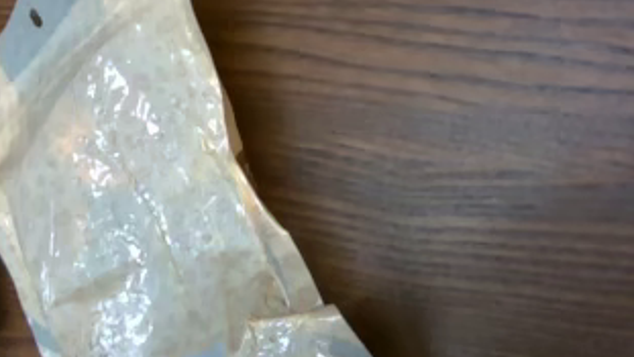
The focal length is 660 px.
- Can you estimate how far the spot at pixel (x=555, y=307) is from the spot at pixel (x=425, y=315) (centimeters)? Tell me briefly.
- roughly 4.1 centimeters
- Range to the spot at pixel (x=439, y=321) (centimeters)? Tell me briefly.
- It's about 23.3 centimeters away.
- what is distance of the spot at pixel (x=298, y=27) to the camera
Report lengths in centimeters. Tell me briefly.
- That's 24.9 centimeters.
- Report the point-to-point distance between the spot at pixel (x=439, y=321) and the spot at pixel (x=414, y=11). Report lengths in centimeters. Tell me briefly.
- Estimated: 10.7 centimeters.
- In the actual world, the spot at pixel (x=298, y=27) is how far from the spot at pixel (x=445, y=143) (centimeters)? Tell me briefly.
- Around 6.8 centimeters.
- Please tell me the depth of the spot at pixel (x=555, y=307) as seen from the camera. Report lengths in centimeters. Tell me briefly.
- It's about 22.4 centimeters away.
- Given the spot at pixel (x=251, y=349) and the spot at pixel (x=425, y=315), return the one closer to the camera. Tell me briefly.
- Closer: the spot at pixel (x=251, y=349)
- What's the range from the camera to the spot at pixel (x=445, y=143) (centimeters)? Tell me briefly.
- Around 23.4 centimeters.
